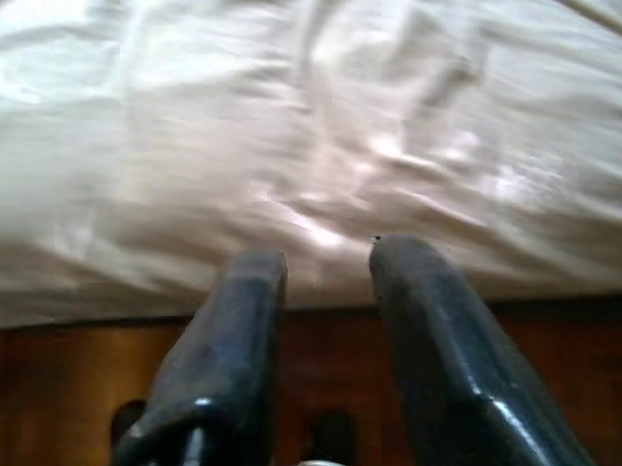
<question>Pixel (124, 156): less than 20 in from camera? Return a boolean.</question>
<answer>true</answer>
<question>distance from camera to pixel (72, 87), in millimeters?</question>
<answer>321 mm</answer>
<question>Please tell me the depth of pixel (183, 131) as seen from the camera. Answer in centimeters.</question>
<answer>31.7 cm</answer>
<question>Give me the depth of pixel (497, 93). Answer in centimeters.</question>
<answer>32.9 cm</answer>
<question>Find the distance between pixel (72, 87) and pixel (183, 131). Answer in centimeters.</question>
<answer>9.6 cm</answer>
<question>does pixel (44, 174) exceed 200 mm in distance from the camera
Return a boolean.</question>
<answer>true</answer>
